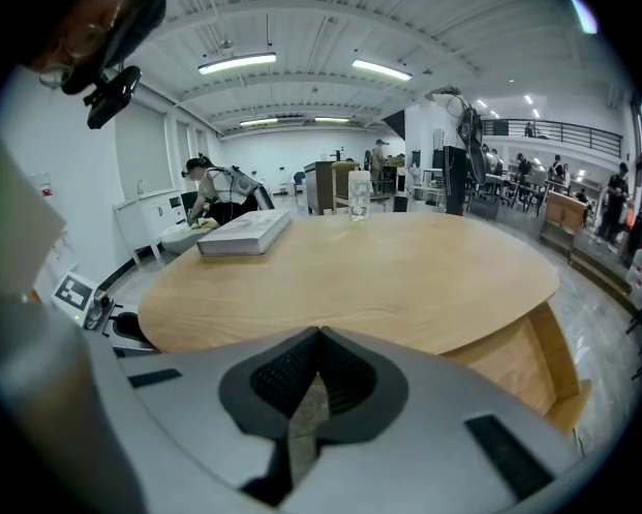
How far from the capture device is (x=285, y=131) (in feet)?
14.09

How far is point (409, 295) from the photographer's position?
0.18 metres

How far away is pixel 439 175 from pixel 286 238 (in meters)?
4.11

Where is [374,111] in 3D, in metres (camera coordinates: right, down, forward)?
(1.782, -4.794, 3.802)

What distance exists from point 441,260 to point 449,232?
0.19 meters

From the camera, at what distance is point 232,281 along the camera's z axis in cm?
23.1

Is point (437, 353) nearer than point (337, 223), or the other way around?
point (437, 353)

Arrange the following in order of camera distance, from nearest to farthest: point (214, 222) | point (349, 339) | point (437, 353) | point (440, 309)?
point (349, 339)
point (437, 353)
point (440, 309)
point (214, 222)

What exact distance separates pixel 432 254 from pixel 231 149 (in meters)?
6.40

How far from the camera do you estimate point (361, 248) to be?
304 millimetres

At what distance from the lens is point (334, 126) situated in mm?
4413

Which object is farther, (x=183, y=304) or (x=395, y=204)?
(x=395, y=204)

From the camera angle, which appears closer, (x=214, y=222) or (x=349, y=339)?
(x=349, y=339)

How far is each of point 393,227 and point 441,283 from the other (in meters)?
0.25

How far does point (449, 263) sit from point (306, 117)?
598.1 cm

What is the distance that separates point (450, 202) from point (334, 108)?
4580 millimetres

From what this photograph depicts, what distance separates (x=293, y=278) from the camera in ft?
0.76

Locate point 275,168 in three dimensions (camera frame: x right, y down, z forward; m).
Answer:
(-1.574, -3.055, 4.801)

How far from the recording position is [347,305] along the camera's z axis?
0.18m

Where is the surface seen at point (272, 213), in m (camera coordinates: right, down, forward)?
(-0.153, -0.136, 0.469)

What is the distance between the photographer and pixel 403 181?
11.583ft

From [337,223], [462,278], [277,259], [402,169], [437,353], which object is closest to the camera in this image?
[437,353]

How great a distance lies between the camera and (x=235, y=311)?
0.579 feet
